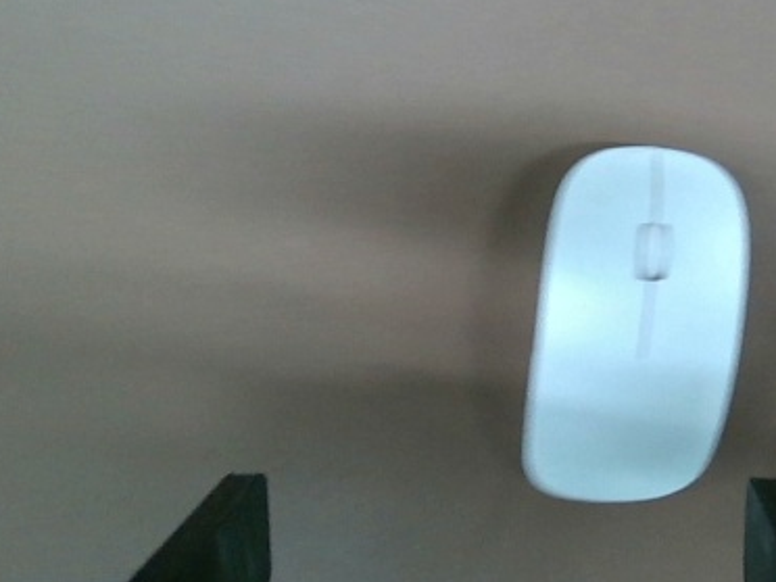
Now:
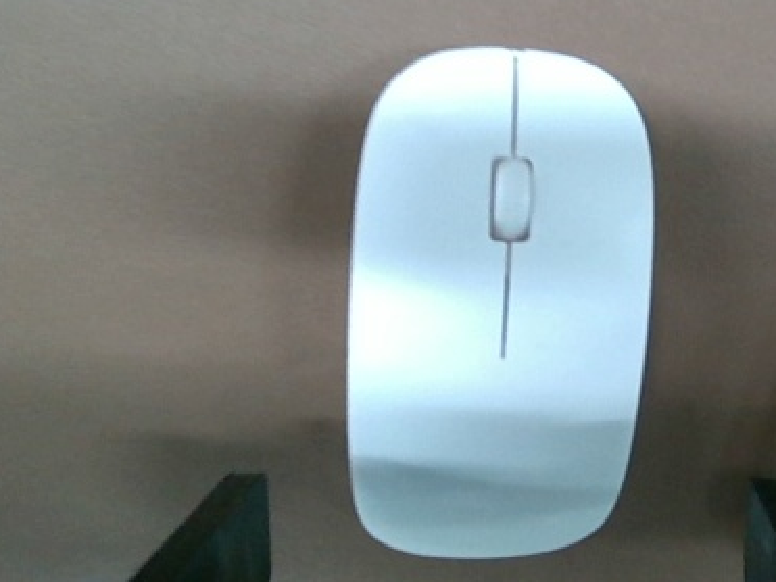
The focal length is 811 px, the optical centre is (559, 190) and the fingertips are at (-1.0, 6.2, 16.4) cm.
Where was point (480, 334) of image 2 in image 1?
[625, 343]
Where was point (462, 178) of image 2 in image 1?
[618, 236]
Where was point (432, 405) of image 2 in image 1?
[592, 389]
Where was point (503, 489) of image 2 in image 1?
[631, 450]
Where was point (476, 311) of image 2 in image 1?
[623, 327]
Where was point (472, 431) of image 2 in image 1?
[617, 407]
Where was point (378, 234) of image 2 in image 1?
[561, 272]
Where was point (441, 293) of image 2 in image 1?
[600, 313]
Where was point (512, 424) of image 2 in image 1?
[644, 404]
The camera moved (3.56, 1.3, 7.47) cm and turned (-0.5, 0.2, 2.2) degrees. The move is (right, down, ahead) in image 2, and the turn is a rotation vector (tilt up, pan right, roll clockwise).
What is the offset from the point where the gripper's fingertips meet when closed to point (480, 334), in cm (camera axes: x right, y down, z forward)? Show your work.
In image 1: (625, 343)
Lens distortion: small
Corrected for the turn = (625, 343) rotated by (0.5, -0.2, -2.2) degrees = (628, 333)
Disparity in x = 628 - 480 = 148 px
Pixels from centre = 628 - 559 = 69 px
Depth = (focal length * move right - pixels from centre * move ahead) / disparity = (811 * 3.56 - 69 * 7.47) / 148 = (2887.16 - 515.43) / 148 = 2371.73 / 148 = 16.0 cm
Right of the camera = (x - centre x) * depth / focal length = (480 - 559) * 16.0 / 811 = -1.6 cm
Down from the camera = (y - centre y) * depth / focal length = (334 - 190) * 16.0 / 811 = 2.8 cm
Offset = (right, down, depth) - fingertips = (-1.6, 2.8, 16.0) - (-1.0, 6.2, 16.4) = (-0.6, -3.4, -0.4) cm
Would closing now pinch that exact spot? no
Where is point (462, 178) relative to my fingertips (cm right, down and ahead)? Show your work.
In image 1: (618, 236)
Lens distortion: small
Corrected for the turn = (618, 236) rotated by (0.5, -0.2, -2.2) degrees = (617, 227)
Disparity in x = 617 - 462 = 155 px
Pixels from centre = 617 - 559 = 58 px
Depth = (focal length * move right - pixels from centre * move ahead) / disparity = (811 * 3.56 - 58 * 7.47) / 155 = (2887.16 - 433.26) / 155 = 2453.9 / 155 = 15.8 cm
Right of the camera = (x - centre x) * depth / focal length = (462 - 559) * 15.8 / 811 = -1.9 cm
Down from the camera = (y - centre y) * depth / focal length = (178 - 190) * 15.8 / 811 = -0.2 cm
Offset = (right, down, depth) - fingertips = (-1.9, -0.2, 15.8) - (-1.0, 6.2, 16.4) = (-0.9, -6.4, -0.6) cm
Would closing now pinch that exact spot? no
